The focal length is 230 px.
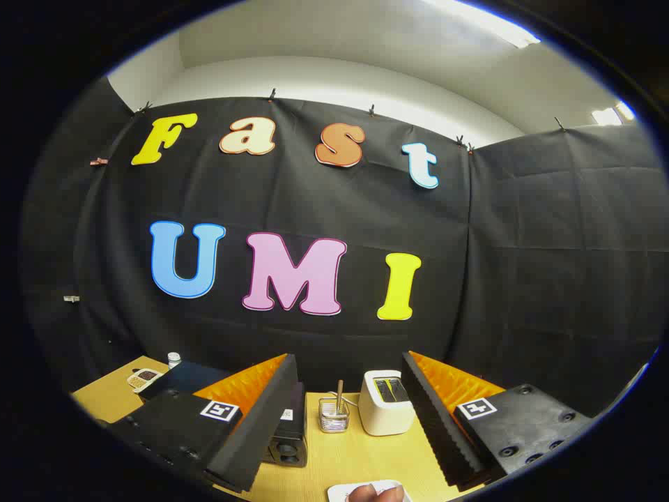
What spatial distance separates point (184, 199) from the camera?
0.745m

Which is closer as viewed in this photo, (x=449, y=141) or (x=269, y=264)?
(x=269, y=264)

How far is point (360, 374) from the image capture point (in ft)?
2.603

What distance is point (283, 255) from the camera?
2.617 feet

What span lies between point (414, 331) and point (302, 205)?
2.416 feet

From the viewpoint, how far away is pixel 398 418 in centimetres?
37.1

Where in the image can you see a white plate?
(346,492)

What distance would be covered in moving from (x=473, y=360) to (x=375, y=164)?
1090 millimetres

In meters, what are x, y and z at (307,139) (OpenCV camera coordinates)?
(-0.123, -0.547, 0.863)

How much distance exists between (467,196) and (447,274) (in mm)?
484

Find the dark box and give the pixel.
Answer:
(290,436)

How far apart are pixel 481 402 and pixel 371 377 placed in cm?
59.8

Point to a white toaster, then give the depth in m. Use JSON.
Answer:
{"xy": [387, 404], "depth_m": 0.393}

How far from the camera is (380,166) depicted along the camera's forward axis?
0.913 metres

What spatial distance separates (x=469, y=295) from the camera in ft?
2.919

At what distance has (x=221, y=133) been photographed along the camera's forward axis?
795 mm

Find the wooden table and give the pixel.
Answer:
(353, 460)

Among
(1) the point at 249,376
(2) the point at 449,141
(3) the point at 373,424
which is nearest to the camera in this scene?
(1) the point at 249,376

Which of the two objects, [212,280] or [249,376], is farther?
[212,280]

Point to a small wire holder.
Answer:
(334,418)

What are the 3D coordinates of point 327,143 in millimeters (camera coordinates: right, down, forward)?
(-37, -529, 879)

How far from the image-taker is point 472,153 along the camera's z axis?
1.013 metres
